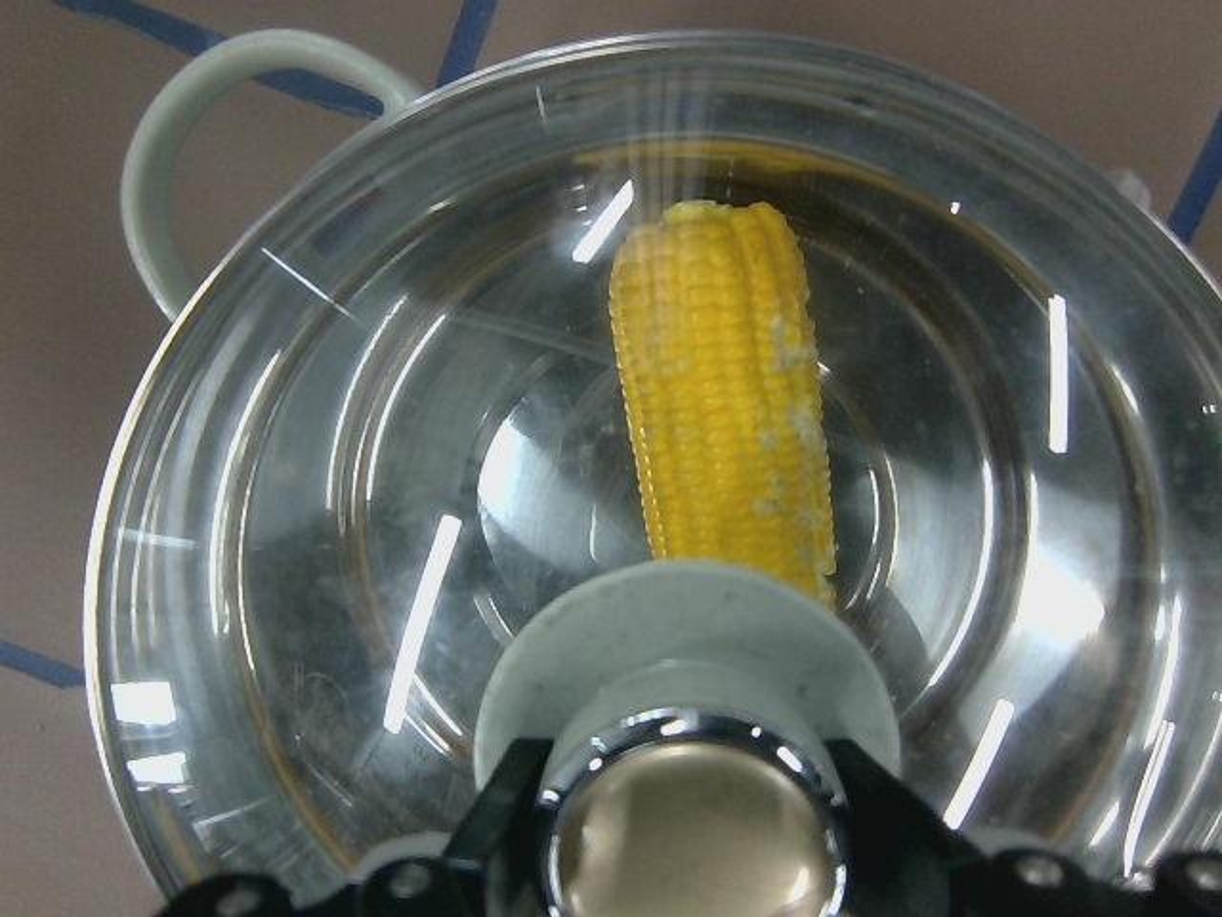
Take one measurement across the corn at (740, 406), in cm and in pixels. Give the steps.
True size ≈ 4.9 cm
Endpoints: (629, 421), (820, 396)
Size in the image = √((820 − 629)² + (421 − 396)²) = 193 px
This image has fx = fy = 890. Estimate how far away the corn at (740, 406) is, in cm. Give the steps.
Depth = focal length × true size / size in the image = 890 × 4.9 / 193 = 22.6 cm
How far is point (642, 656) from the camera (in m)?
0.138
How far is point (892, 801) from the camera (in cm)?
12.7
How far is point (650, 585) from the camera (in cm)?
13.6
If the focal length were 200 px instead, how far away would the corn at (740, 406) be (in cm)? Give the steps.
Depth = focal length × true size / size in the image = 200 × 4.9 / 193 = 5.1 cm
